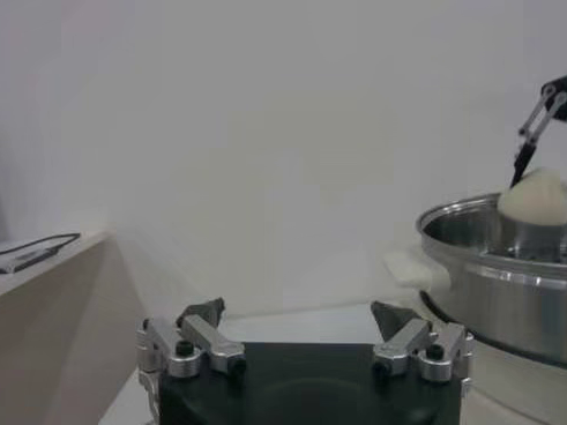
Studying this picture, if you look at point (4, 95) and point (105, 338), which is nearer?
point (4, 95)

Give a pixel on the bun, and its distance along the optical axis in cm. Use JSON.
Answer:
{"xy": [536, 196], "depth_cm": 37.8}

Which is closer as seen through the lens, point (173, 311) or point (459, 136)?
point (459, 136)

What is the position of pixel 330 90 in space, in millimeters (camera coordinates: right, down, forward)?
(80, -205, 642)

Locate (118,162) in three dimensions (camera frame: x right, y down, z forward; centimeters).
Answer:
(-29.6, -9.0, 67.9)

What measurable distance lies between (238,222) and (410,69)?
0.394 meters

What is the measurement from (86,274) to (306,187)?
1.493ft

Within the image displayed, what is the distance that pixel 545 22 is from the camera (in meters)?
0.602

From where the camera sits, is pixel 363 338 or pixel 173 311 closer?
pixel 363 338

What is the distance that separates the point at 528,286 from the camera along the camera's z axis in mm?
266

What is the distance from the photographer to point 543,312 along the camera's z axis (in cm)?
26.3

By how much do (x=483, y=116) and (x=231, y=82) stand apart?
43.0 centimetres

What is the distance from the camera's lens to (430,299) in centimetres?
36.5

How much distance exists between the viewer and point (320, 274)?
0.710 m

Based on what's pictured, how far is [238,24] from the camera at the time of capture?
0.627 metres

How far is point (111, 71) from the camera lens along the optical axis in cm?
64.8

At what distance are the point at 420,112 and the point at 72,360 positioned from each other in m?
0.830

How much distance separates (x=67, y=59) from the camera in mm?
646
